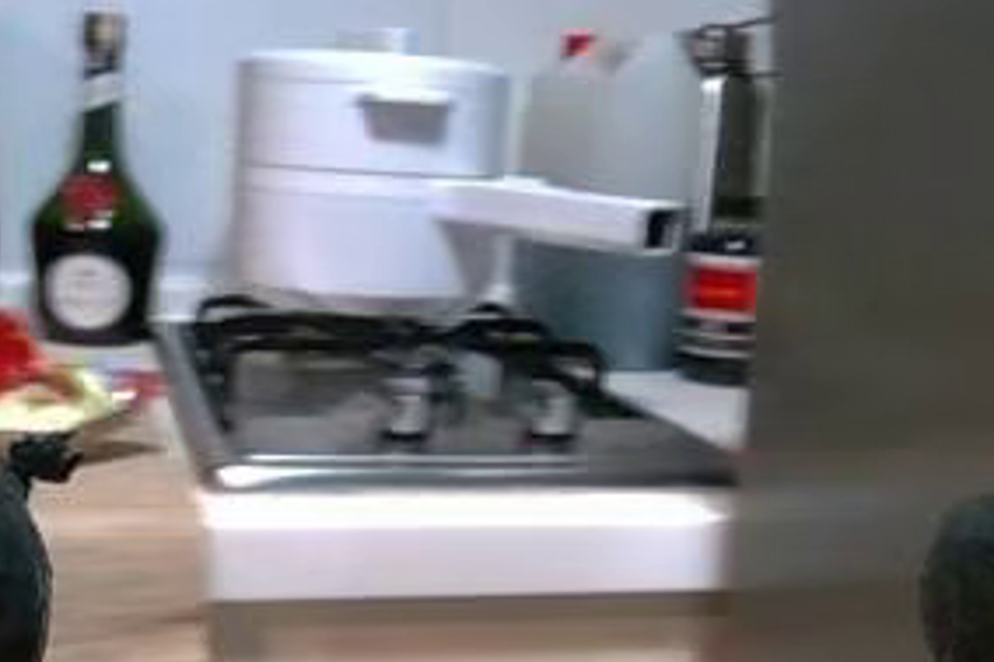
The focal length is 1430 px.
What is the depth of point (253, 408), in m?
0.793
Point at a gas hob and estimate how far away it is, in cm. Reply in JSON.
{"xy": [299, 401], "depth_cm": 81.6}
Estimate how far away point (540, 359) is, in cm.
90.7
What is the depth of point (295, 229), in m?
0.934
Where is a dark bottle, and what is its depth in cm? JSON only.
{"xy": [96, 236], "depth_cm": 102.1}
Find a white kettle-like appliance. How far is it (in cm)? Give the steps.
Location: (376, 190)
Edges: (456, 307), (462, 62)
Size in the image = √((462 − 456)² + (307 − 62)²) = 245 px
Physical size ≈ 16.0 cm
Distance from the camera = focal length × physical size ÷ size in the image = 1430 × 16.0 ÷ 245 = 93.4 cm
